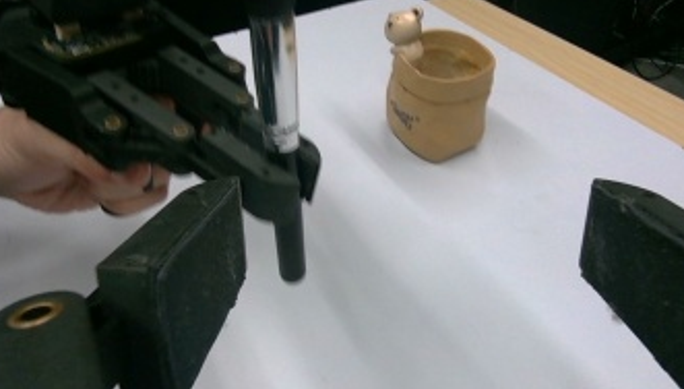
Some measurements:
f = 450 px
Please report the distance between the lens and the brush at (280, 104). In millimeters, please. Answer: Approx. 148 millimeters
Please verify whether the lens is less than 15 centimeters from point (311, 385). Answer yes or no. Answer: No
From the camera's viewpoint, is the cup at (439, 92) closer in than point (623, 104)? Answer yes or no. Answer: Yes
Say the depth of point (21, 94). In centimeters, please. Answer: Approx. 18.0 centimeters
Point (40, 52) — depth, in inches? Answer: Approx. 7.0 inches
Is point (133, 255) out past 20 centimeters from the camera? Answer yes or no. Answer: No
